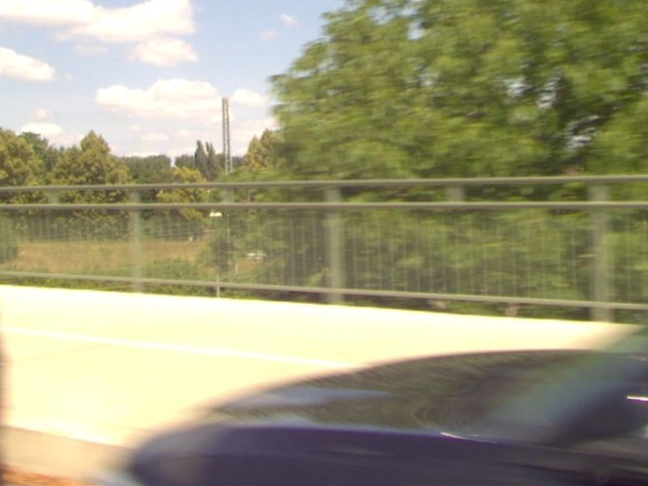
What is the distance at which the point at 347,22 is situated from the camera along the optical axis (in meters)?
13.7

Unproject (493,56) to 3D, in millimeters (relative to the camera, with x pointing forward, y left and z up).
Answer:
(9942, -1838, 1951)

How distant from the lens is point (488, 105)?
1016cm

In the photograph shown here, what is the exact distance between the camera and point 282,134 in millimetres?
10032

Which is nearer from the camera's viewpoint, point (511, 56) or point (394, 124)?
point (511, 56)

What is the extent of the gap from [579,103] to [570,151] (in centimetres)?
300

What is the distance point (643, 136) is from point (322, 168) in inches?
136

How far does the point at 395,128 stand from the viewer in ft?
33.1

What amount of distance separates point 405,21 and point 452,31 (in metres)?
1.95

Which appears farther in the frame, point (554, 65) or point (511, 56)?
point (554, 65)

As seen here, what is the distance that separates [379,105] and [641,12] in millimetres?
4672

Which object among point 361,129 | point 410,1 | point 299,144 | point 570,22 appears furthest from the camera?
point 410,1

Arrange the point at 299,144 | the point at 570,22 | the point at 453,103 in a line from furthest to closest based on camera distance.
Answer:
the point at 570,22, the point at 453,103, the point at 299,144

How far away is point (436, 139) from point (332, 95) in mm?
1980

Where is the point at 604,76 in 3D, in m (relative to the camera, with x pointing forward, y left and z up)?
(10.58, -3.21, 1.84)

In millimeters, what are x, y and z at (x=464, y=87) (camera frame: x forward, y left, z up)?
(11035, -1684, 1811)

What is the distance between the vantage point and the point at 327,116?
36.4 ft

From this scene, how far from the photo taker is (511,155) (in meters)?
10.6

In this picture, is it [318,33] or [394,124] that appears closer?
[394,124]

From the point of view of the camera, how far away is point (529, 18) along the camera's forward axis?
10863 millimetres

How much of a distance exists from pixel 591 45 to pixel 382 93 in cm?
266

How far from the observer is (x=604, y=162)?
976 cm

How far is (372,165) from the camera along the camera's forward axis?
31.5 feet
